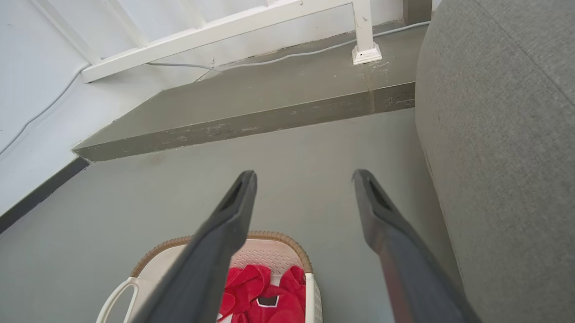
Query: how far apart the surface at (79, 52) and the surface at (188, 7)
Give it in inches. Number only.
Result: 16.3
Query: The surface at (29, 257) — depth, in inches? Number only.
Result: 26.7
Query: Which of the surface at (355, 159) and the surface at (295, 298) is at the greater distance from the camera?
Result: surface at (355, 159)
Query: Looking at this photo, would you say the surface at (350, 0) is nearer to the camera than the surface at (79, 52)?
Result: Yes
